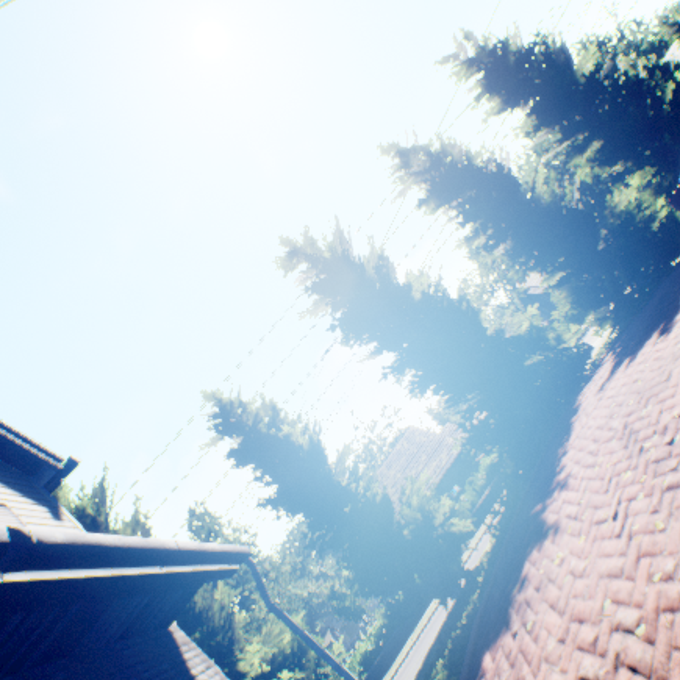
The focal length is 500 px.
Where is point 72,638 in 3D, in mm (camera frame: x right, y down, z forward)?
(-2530, 2842, 4753)

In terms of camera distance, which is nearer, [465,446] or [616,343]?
[616,343]

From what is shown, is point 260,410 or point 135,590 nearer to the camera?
point 135,590

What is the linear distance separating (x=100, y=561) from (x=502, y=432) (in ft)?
41.6

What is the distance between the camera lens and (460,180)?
16852mm

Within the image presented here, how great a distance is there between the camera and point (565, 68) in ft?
60.0

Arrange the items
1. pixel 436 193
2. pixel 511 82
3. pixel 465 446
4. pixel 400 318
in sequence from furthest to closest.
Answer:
pixel 511 82 > pixel 436 193 > pixel 400 318 > pixel 465 446

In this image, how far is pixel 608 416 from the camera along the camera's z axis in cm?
677

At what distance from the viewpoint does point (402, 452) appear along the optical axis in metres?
38.3

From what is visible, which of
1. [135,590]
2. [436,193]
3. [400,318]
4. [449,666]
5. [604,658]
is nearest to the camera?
[604,658]

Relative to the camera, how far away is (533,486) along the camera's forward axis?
8.90 meters

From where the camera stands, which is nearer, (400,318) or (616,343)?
(616,343)

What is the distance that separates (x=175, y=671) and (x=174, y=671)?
30 millimetres

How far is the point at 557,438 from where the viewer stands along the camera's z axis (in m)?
9.99

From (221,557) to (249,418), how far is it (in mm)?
8046

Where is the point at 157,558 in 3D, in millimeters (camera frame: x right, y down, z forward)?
(-1693, 2043, 4658)

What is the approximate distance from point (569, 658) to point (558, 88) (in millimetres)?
19665

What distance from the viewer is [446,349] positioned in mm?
14315

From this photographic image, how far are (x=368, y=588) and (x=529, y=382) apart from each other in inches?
275

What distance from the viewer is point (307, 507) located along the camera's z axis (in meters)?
13.7

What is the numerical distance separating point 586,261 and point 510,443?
6791 millimetres

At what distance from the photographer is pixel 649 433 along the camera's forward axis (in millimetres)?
4863

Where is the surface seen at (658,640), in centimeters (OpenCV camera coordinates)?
(184, 173, 281)
